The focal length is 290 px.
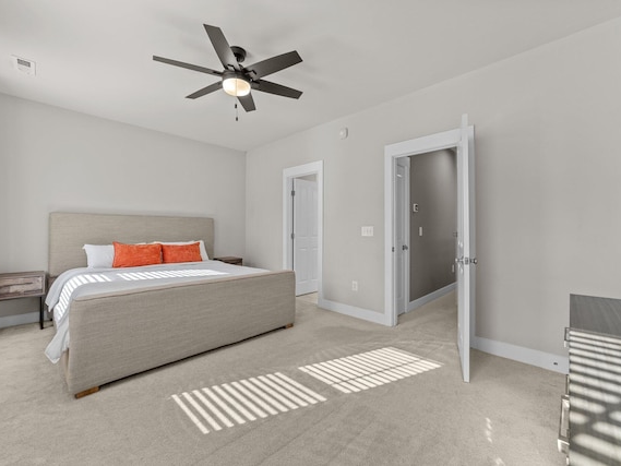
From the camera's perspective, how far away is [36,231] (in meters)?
3.50

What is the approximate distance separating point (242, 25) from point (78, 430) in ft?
9.37

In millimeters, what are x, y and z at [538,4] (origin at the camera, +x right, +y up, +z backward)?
(1566, 1570, -2035)

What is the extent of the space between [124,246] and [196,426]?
284 centimetres

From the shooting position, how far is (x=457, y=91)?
2.95 metres

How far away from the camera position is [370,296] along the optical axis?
3.70 metres

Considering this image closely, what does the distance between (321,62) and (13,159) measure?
12.2ft

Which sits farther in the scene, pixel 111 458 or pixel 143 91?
pixel 143 91

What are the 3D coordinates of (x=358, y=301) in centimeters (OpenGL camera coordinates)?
(62, -90, -382)

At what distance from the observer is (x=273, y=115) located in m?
3.84

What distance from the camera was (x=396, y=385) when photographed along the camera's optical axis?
214 centimetres

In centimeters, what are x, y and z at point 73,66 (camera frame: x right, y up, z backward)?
(-224, 157, -269)

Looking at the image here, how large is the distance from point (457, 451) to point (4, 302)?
4.68 metres

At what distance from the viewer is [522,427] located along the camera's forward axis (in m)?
1.71

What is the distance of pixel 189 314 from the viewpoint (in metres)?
2.46

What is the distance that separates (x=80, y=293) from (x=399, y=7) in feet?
10.5

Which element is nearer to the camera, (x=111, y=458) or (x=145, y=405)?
(x=111, y=458)

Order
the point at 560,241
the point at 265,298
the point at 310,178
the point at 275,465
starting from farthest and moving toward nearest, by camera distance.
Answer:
1. the point at 310,178
2. the point at 265,298
3. the point at 560,241
4. the point at 275,465

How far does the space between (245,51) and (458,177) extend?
2147mm

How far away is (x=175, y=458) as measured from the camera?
56.7 inches

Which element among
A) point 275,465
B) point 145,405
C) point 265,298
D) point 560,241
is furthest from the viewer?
point 265,298

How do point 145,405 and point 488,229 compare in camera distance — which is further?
point 488,229

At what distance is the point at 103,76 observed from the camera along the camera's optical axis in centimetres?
288
